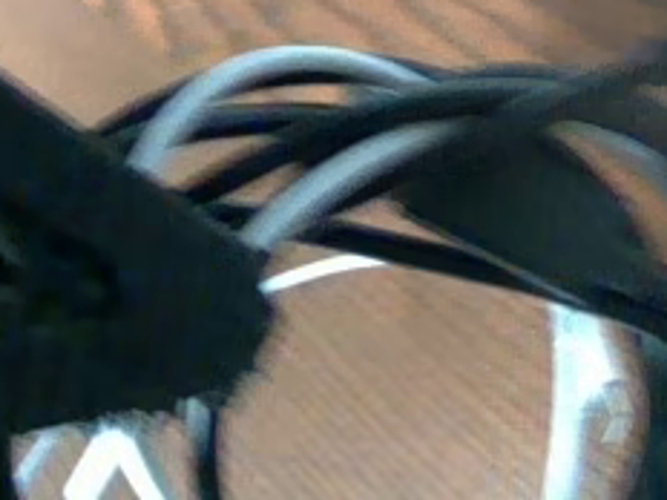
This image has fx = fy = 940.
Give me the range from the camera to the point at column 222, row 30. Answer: 328 millimeters
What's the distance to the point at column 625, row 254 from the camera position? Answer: 123 millimeters
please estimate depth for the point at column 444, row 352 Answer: 226 millimeters
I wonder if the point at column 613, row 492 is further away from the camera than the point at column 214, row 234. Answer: Yes
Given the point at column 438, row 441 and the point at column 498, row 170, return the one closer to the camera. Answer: The point at column 498, row 170
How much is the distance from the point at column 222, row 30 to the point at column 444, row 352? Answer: 157 millimeters
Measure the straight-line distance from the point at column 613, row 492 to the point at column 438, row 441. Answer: 45 millimeters
